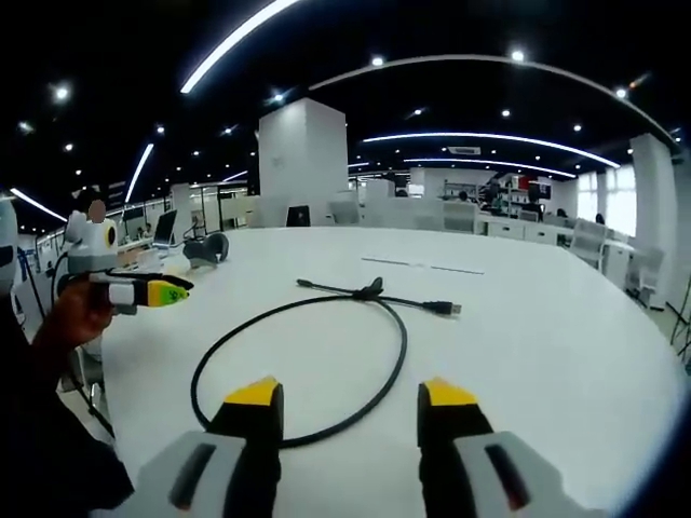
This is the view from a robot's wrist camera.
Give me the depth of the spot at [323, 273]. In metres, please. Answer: That's 0.479m.
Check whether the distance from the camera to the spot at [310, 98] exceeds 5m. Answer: No.
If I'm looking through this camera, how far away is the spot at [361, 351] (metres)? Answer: Roughly 0.223m.
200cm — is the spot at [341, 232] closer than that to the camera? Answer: Yes.
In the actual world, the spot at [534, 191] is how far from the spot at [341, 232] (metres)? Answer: I get 4.862m.
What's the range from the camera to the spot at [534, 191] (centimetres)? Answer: Depth: 335.2cm.
